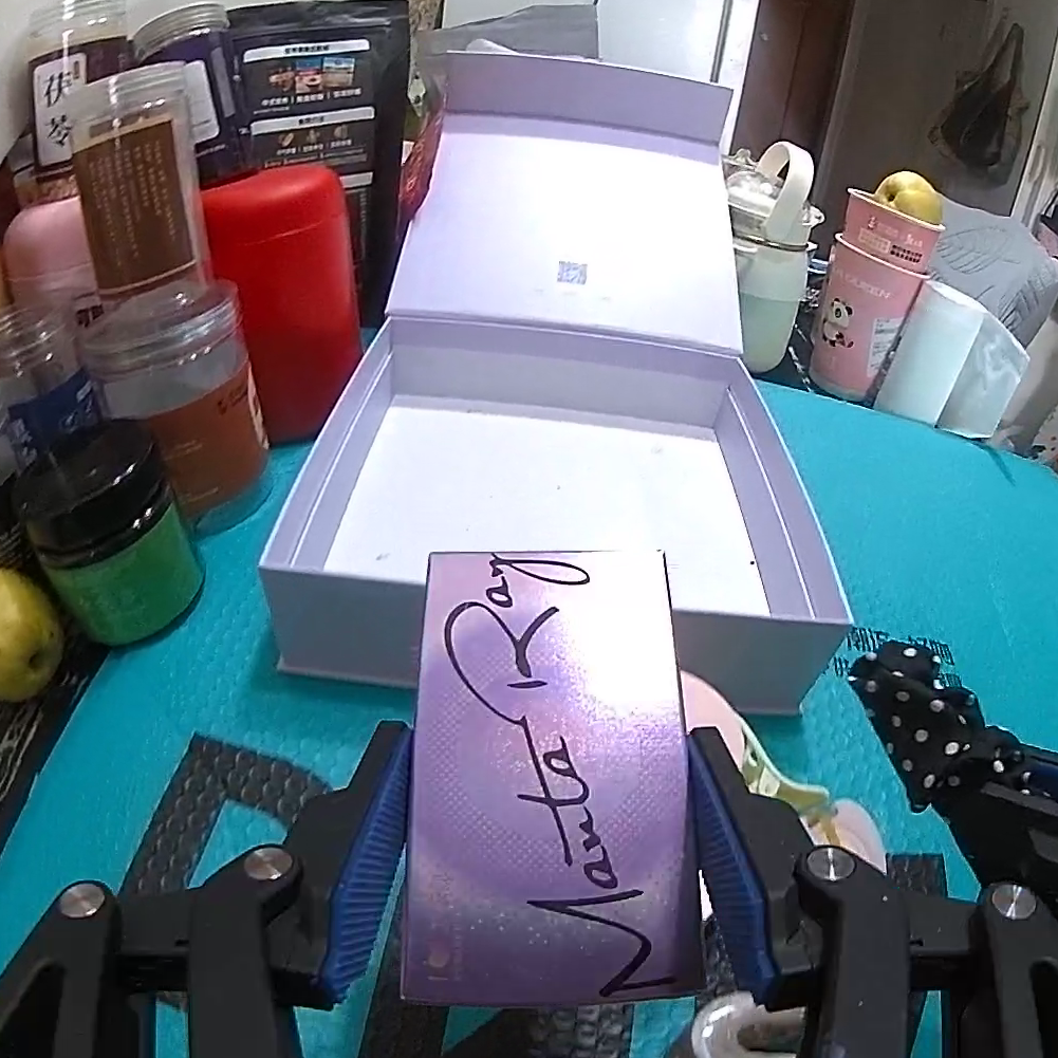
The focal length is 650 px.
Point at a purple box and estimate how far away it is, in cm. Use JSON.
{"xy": [553, 864], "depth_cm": 10.1}
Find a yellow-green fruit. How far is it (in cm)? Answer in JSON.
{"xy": [905, 191], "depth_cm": 37.8}
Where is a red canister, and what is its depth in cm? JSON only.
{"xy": [277, 229], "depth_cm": 28.0}
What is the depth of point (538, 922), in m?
0.10
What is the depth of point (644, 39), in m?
0.78
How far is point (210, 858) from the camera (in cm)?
19.1
